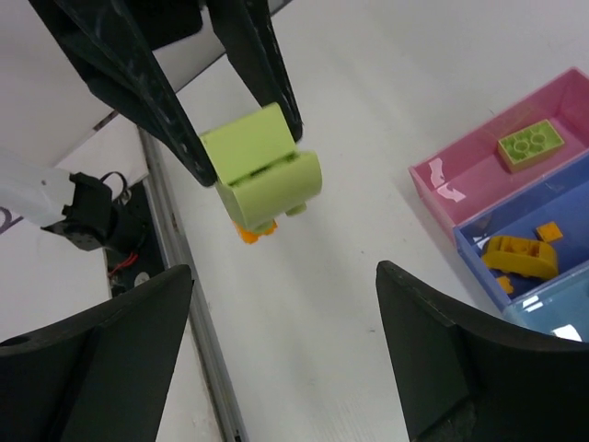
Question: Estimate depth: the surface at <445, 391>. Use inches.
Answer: 3.2

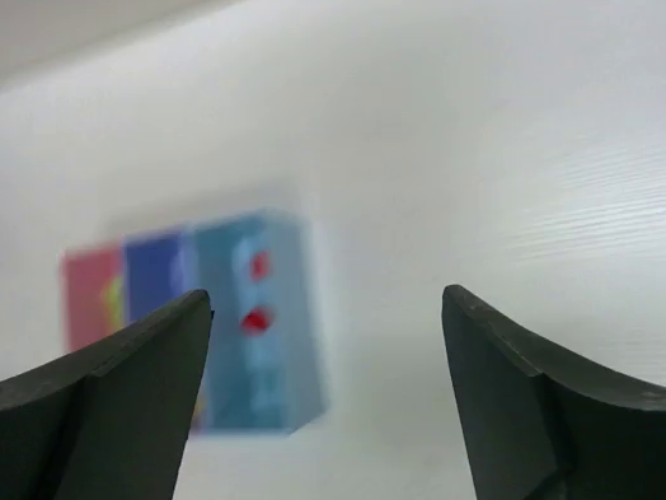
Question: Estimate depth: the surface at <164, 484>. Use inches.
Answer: 4.5

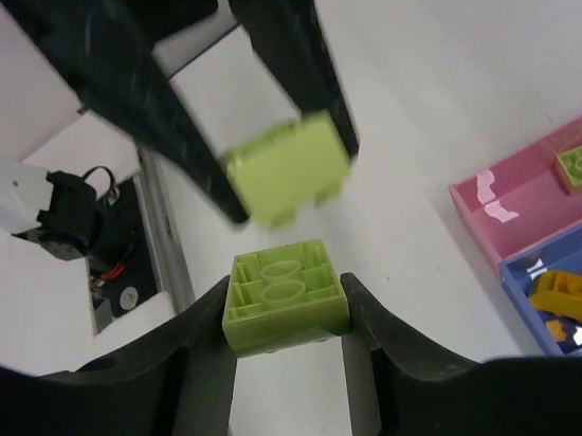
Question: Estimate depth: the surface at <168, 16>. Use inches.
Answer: 5.8

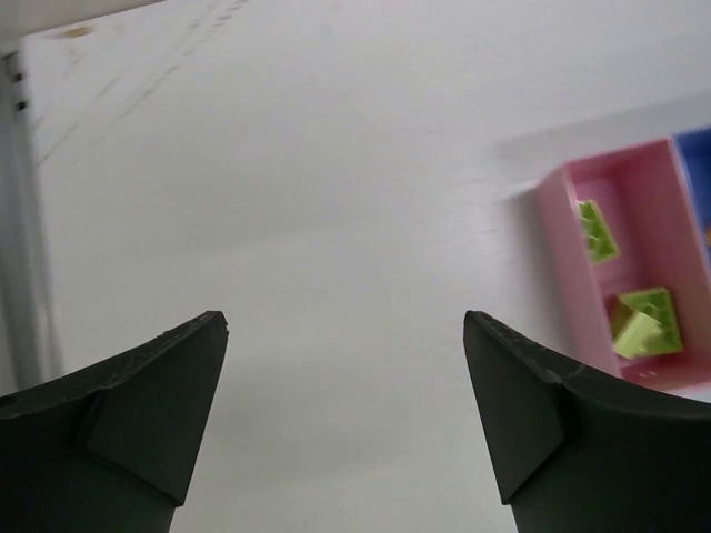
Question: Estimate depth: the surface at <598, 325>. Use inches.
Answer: 11.5

